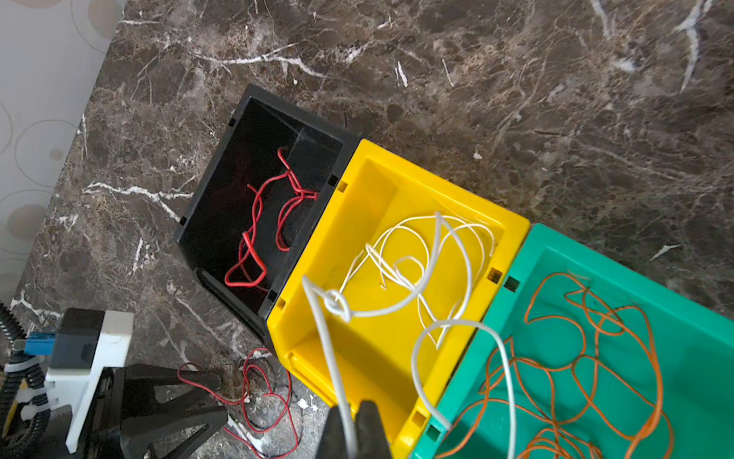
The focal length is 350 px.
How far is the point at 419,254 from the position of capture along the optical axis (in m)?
0.296

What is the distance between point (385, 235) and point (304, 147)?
0.122 meters

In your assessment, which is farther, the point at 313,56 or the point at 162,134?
the point at 162,134

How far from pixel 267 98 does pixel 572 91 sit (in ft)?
0.782

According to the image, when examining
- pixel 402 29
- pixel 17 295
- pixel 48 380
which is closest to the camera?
pixel 48 380

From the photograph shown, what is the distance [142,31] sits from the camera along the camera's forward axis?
1.588ft

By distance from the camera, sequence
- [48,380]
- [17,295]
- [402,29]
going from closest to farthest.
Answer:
[48,380] → [402,29] → [17,295]

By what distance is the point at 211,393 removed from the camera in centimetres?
34.5

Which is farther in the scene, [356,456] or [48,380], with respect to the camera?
[48,380]

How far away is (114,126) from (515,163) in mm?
516

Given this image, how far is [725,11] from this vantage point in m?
0.248

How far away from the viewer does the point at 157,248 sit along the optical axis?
0.413 metres

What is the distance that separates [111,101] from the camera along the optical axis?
1.597 ft

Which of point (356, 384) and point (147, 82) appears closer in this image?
point (356, 384)

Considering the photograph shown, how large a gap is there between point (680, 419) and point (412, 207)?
0.202 m

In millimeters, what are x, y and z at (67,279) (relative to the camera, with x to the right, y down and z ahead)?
(-410, 63, 468)

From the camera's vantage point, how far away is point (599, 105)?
0.876 feet

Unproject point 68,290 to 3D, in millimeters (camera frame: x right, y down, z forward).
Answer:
(-406, 76, 464)

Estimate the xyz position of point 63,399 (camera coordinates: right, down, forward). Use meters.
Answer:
(-0.215, 0.112, 0.244)

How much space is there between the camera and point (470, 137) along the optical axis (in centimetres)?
29.7

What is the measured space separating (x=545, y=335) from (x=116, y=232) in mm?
492

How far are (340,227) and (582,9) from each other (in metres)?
0.247

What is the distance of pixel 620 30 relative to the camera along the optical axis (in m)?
0.270
